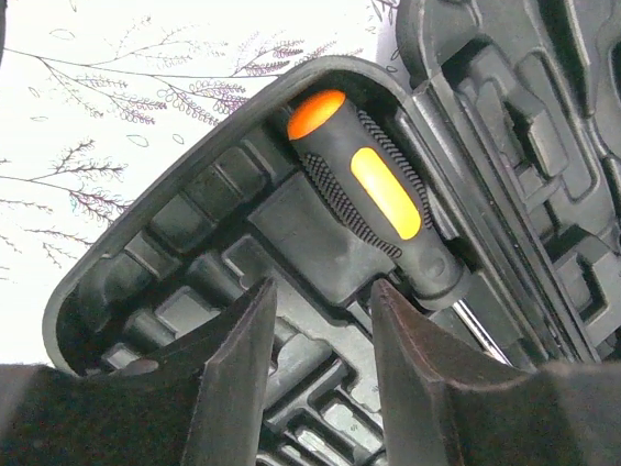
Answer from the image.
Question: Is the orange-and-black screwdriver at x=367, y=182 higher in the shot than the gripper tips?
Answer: Yes.

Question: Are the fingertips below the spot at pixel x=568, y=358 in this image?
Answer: No.

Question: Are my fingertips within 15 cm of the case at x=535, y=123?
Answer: Yes

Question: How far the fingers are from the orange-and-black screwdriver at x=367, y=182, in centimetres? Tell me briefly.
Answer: From the fingertips, the distance to the orange-and-black screwdriver at x=367, y=182 comes to 3.9 cm.

